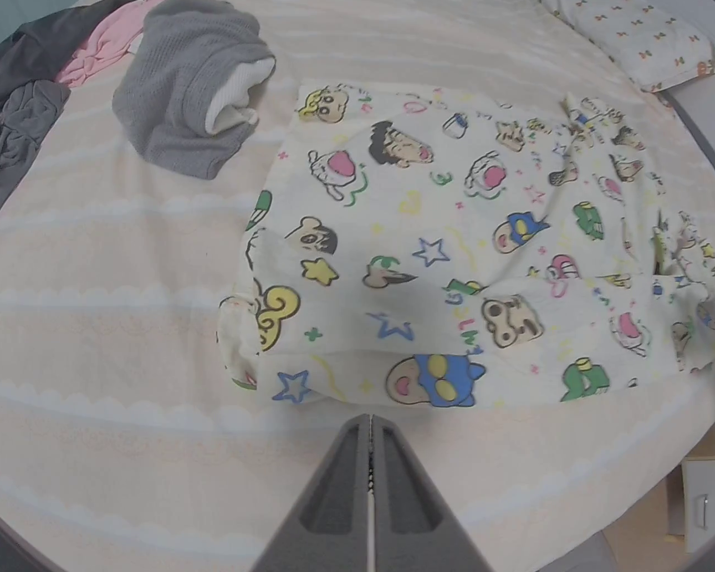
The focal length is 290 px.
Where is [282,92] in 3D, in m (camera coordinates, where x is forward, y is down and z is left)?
(0.252, -0.195, 0.078)

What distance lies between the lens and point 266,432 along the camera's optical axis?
0.151 metres

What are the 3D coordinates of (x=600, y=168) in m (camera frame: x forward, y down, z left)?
(0.271, -0.144, -0.303)

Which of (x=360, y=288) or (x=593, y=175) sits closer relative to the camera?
(x=360, y=288)

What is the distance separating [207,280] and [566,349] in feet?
0.863

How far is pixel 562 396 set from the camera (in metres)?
0.168

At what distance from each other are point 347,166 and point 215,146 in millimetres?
113

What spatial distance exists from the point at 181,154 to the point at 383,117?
0.585 ft

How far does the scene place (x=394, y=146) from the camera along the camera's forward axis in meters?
0.225

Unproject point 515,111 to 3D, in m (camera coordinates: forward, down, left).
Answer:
(0.272, -0.202, -0.183)

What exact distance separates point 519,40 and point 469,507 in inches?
27.75

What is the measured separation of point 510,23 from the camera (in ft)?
1.449

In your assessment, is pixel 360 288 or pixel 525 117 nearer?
pixel 360 288

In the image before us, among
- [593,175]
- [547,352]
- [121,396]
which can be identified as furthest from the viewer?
[593,175]

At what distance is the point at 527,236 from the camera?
221mm

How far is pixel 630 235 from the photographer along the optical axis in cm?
23.5

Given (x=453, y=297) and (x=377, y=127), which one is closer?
(x=453, y=297)

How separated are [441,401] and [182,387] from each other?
0.508 feet

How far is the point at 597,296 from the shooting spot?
18.1 centimetres

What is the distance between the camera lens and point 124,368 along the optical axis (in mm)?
155

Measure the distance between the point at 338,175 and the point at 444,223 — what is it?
90 millimetres

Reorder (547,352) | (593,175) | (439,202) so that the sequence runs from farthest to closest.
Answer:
(593,175)
(439,202)
(547,352)

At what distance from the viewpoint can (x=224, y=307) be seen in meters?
0.160
